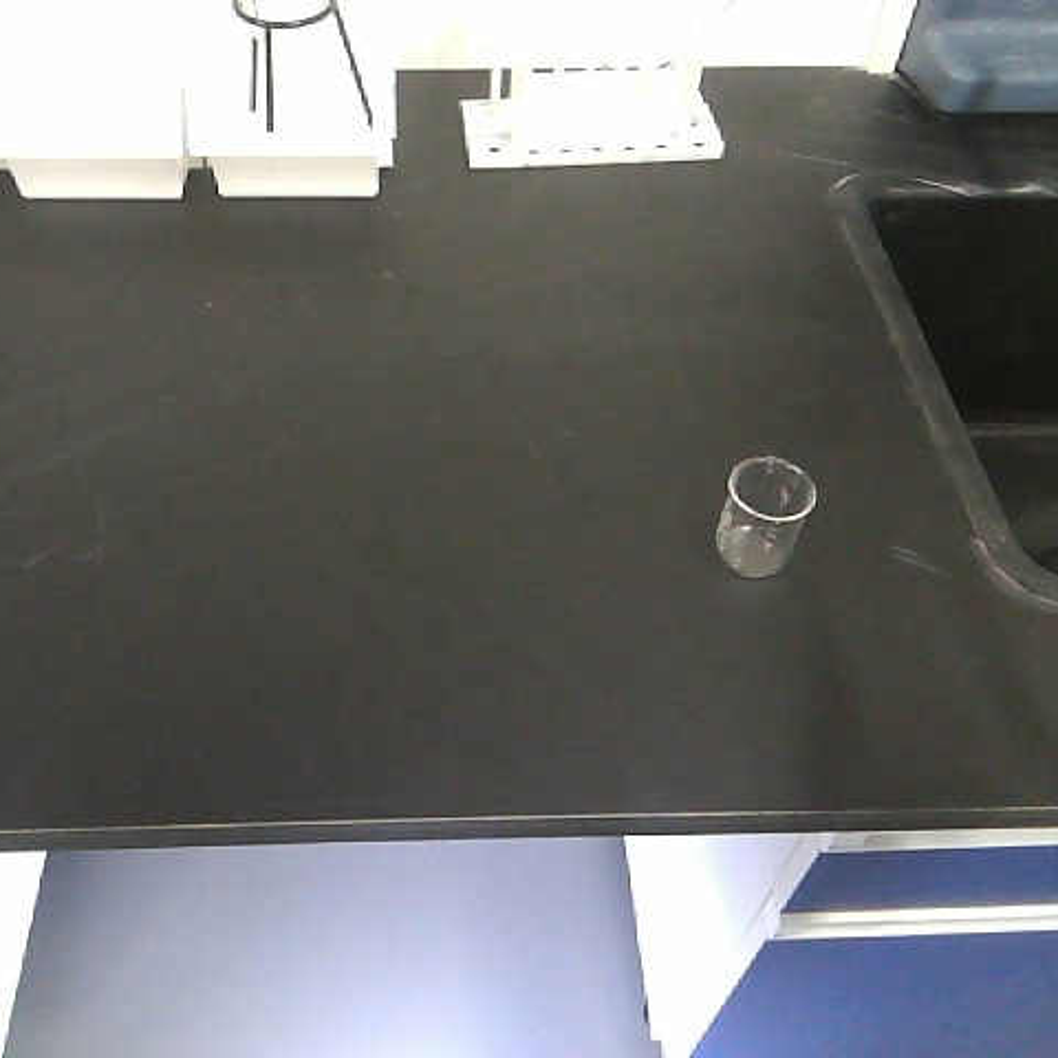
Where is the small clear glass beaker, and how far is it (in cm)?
(765, 505), 63.4 cm
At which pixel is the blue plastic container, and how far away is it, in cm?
(955, 56), 96.2 cm
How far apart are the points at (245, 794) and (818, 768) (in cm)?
30.0
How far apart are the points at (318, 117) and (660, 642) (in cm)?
61.3
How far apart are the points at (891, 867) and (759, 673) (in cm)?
17.9
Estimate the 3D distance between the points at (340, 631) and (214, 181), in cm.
44.9
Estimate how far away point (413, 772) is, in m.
0.56
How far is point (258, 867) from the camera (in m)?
1.32
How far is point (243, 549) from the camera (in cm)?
65.8
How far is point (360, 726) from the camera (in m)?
0.58
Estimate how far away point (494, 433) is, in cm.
72.6
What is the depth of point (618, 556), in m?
0.66
